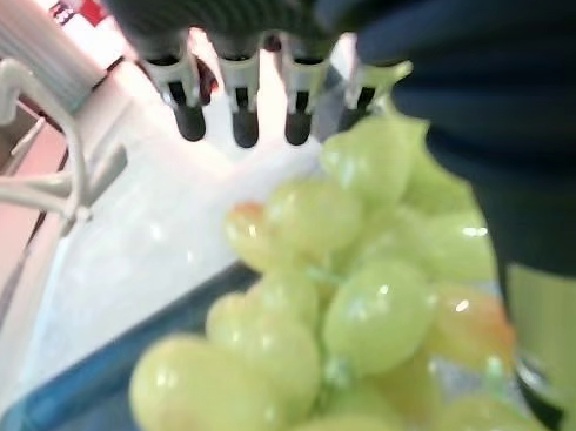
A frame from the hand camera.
**Which of the spot at pixel (462,121) and the spot at pixel (249,325) is the camera farther from?
(A) the spot at pixel (462,121) (B) the spot at pixel (249,325)**
B

**Estimate the camera's range to the spot at pixel (355,42).
(A) 11 centimeters (B) 7 centimeters**
B

**Say the depth of the spot at pixel (548,425).
(A) 8 centimeters (B) 5 centimeters**
A

